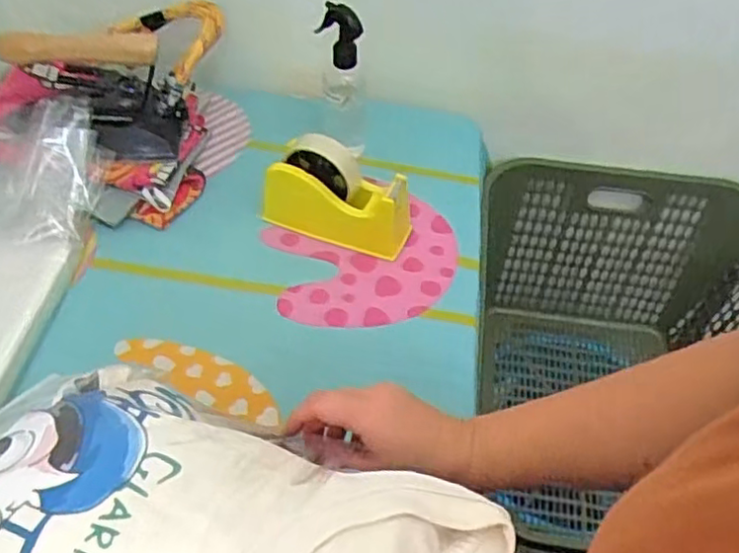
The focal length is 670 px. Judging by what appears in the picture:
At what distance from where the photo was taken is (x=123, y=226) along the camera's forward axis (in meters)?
0.735

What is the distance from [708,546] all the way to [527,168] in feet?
2.606

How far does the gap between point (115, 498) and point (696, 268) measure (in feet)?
3.239

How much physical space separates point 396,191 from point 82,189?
1.104 ft

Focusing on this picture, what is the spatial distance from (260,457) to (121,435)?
79mm

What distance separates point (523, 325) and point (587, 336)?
0.118 metres

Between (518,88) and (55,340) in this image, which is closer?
(55,340)

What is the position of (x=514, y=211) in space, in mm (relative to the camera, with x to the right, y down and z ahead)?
(227, -102, 1051)

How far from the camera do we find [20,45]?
0.726 m

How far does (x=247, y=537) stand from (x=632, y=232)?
88.6 centimetres

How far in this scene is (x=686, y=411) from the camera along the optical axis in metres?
0.405

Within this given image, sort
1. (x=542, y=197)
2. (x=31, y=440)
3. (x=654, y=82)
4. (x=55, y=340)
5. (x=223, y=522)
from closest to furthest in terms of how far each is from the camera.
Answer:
1. (x=223, y=522)
2. (x=31, y=440)
3. (x=55, y=340)
4. (x=654, y=82)
5. (x=542, y=197)

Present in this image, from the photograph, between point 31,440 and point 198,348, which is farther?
point 198,348

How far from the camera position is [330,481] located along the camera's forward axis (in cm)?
37.1

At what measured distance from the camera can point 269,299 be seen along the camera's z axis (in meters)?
0.687

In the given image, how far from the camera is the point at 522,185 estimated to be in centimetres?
100.9

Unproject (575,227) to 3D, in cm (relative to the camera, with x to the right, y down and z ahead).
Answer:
(32.6, -7.7, 106.0)

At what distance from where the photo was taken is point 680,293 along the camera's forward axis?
3.627 feet

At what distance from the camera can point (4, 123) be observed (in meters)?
0.736

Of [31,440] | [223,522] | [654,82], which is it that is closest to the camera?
[223,522]

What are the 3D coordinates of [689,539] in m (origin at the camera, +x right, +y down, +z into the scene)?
(0.117, 0.097, 0.245)

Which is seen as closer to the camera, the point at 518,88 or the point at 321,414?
the point at 321,414

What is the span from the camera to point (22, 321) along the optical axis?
2.102 ft
